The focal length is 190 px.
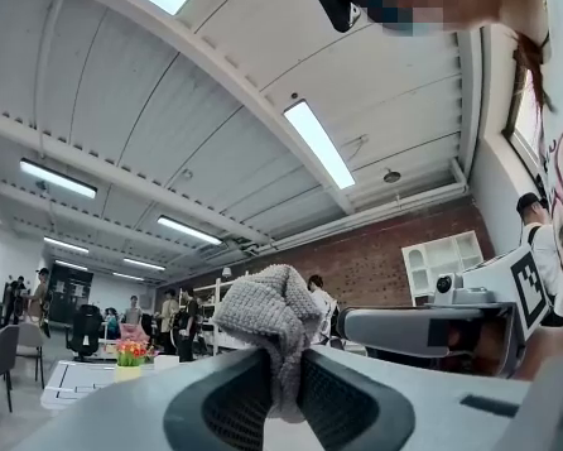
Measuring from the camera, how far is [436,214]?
2.560 m

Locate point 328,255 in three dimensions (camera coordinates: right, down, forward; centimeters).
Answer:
(88.6, 55.6, 346.2)

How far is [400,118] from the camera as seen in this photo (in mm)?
1815

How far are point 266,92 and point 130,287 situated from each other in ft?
22.314

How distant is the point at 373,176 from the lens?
2.684 meters

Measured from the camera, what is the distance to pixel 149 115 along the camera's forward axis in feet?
5.571

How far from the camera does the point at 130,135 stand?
6.080ft

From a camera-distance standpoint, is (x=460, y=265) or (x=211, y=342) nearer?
(x=460, y=265)

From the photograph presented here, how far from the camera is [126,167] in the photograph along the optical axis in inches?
89.24

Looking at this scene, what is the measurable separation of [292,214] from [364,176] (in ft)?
4.839

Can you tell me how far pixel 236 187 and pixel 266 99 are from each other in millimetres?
1469

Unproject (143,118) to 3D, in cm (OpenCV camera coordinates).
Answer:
(-147.5, -120.6, 170.5)

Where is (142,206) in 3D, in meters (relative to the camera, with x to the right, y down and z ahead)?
(-2.599, -0.418, 3.141)

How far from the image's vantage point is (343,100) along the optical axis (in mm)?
1716

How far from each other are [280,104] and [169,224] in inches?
97.34

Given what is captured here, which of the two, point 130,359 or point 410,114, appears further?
point 410,114

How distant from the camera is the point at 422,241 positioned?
8.404 feet

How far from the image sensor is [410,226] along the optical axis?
2.752 metres

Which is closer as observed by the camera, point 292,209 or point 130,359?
point 130,359

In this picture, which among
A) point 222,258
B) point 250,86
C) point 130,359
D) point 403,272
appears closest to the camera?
point 130,359

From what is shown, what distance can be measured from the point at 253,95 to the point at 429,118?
1.925m

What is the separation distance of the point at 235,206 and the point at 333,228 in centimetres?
176.9

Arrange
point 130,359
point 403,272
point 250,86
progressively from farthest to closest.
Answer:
point 403,272 → point 250,86 → point 130,359
